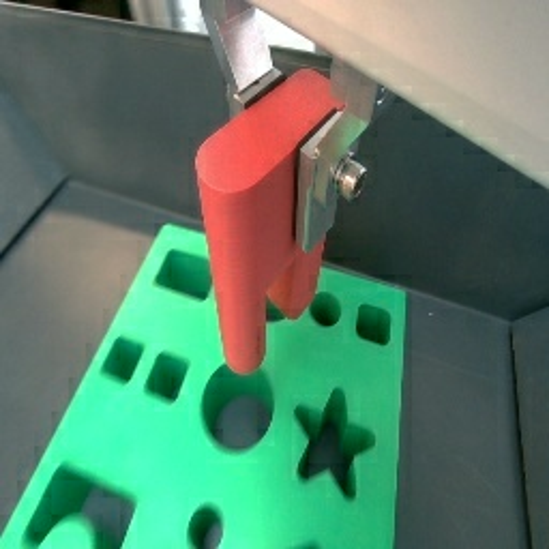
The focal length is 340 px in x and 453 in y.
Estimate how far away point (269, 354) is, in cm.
25.9
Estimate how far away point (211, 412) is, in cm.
26.8
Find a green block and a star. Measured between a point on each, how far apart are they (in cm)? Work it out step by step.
Green block: at (149, 429), depth ≈ 23.3 cm
Star: at (335, 442), depth ≈ 26.9 cm
Difference in the image plane ≈ 13.9 cm
Depth difference = 26.9 − 23.3 = 3.6 cm
Total distance = √(difference in the image plane² + depth difference²) = √(13.9² + 3.6²) = 14.4 cm
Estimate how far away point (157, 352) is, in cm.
26.2
